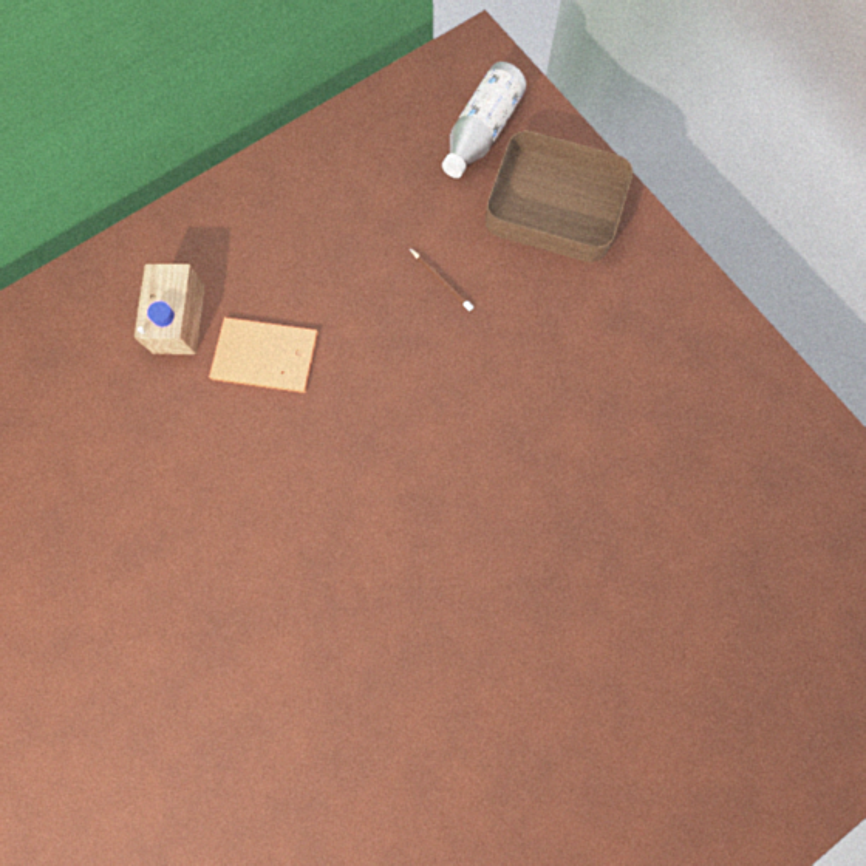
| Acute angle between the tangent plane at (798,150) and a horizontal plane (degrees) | 90 |
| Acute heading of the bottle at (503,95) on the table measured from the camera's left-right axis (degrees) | 61 |
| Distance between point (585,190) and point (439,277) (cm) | 25.3 |
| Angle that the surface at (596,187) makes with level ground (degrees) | 0 |
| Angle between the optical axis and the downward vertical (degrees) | 14 |
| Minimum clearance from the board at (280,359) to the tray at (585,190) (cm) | 28.5 |
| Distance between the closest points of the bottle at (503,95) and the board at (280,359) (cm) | 29.9 |
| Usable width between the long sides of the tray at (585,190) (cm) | 14.8 |
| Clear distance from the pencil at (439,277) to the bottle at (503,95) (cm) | 12.6 |
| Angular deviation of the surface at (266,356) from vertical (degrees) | 90 |
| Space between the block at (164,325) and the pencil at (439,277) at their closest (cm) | 29.4 |
